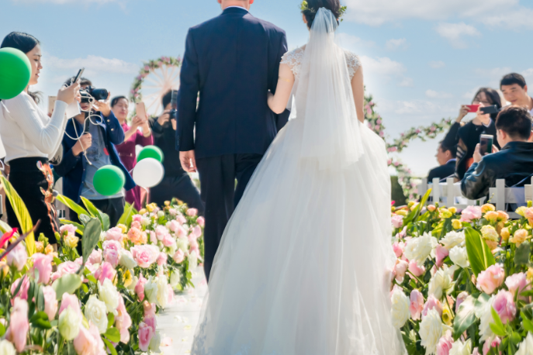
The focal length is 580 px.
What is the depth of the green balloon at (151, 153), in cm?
635.5
